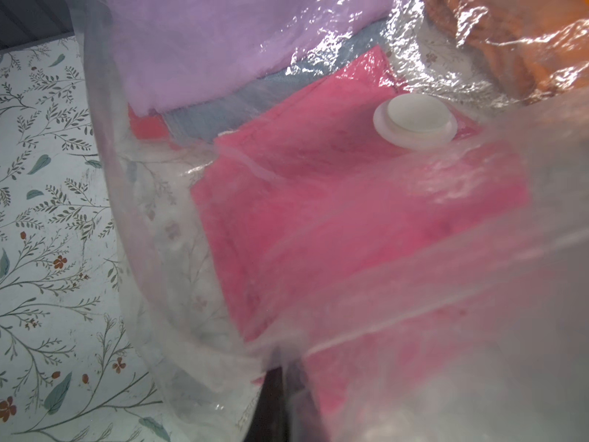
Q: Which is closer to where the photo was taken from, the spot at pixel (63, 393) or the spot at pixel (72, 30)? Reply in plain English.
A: The spot at pixel (63, 393) is closer to the camera.
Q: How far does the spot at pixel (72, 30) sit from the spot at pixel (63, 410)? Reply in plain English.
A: Straight line: 51.9 cm.
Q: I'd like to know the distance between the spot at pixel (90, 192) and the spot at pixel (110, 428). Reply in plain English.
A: They're about 22.5 cm apart.
